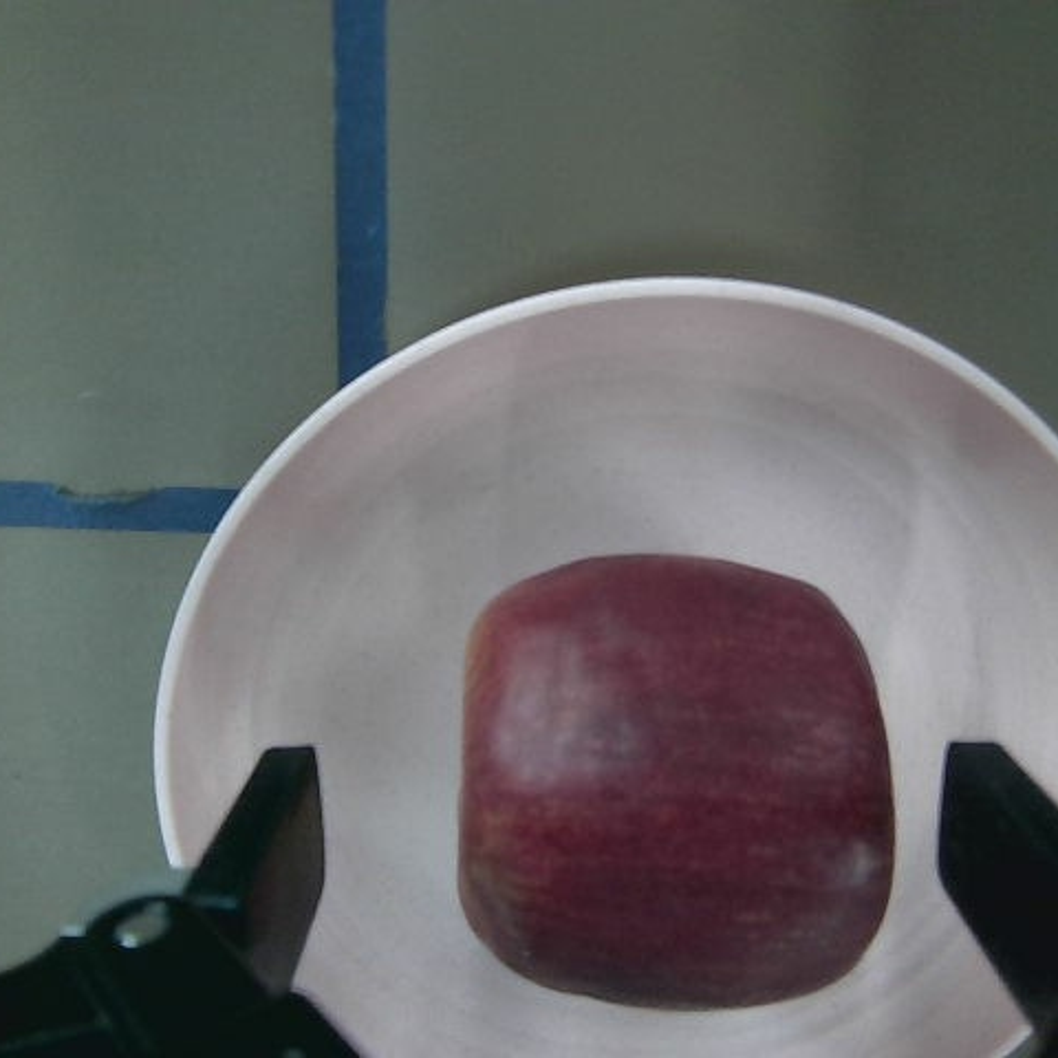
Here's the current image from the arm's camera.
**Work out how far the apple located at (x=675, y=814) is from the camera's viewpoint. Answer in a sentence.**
The apple located at (x=675, y=814) sits about 142 millimeters away.

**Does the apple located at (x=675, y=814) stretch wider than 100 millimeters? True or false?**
False.

